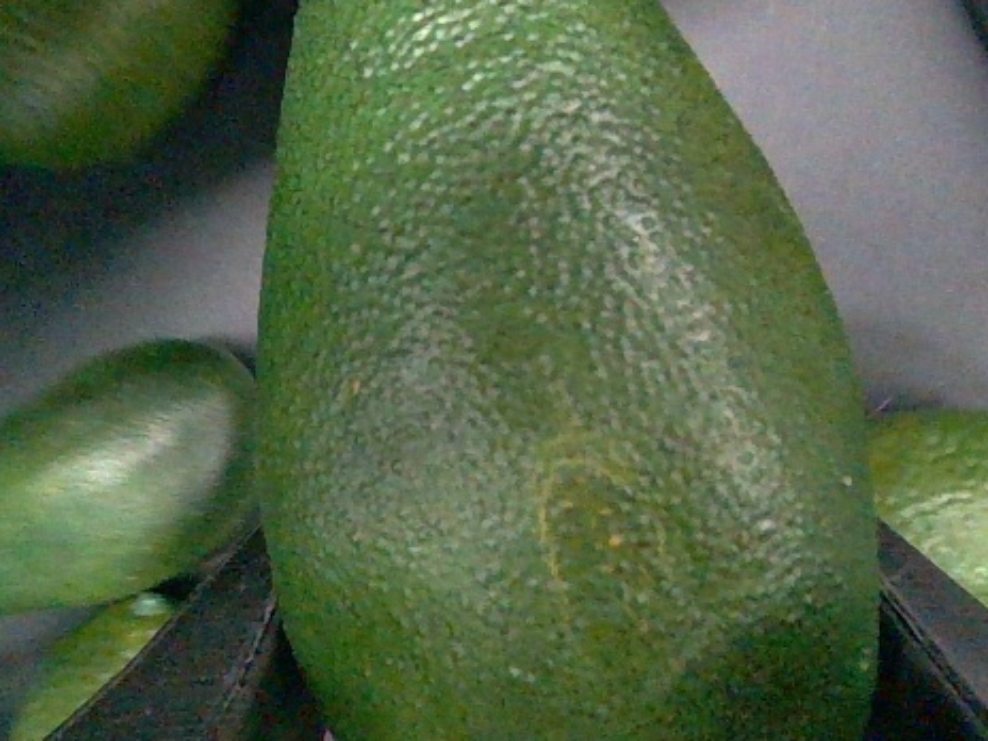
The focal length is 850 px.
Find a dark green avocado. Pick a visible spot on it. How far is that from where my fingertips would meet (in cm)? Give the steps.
Where the fingertips would meet: pixel (563, 490), depth ~ 10.0 cm
Dark green avocado: pixel (561, 377), depth ~ 5.9 cm
Forward = object depth - fingertip depth = 5.9 - 10.0 = -4.1 cm
Right of the fingertips ~ -0.3 cm
Down from the fingertips ~ -1.7 cm
Straight-line distance = sqrt(forward**2 + right**2 + down**2) = sqrt((-4.1)**2 + (-0.3)**2 + (-1.7)**2) = 4.4 cm
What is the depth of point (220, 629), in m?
0.07
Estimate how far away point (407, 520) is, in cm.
6.0
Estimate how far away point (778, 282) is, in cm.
6.5
